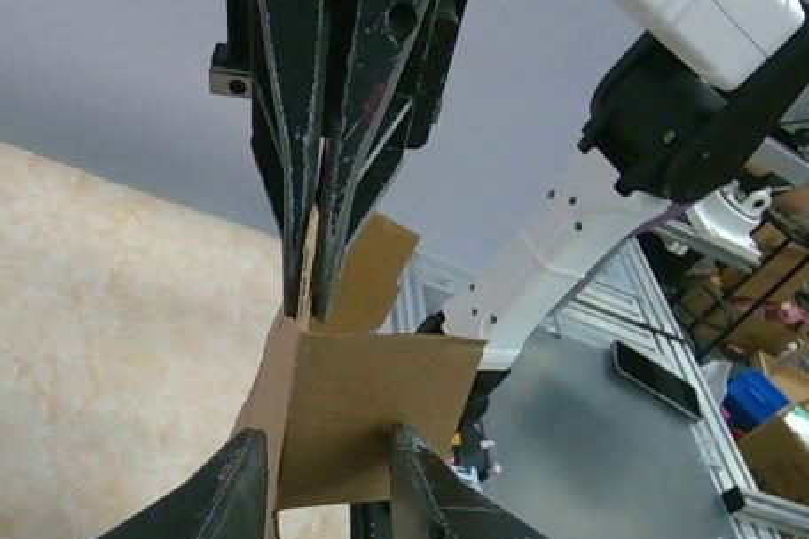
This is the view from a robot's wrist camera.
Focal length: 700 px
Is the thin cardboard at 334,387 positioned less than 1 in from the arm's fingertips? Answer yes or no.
Yes

